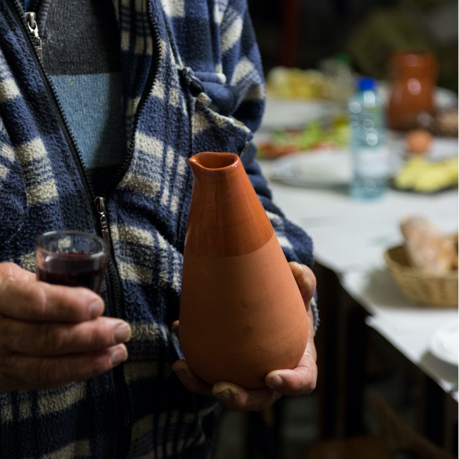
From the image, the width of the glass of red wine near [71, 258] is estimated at 0.06 m.
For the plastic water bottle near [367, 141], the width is 0.06 m.
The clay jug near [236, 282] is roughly 0.10 m across.
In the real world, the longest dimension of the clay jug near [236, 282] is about 0.22 m.
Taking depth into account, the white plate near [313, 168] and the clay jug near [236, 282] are 0.97 m apart.
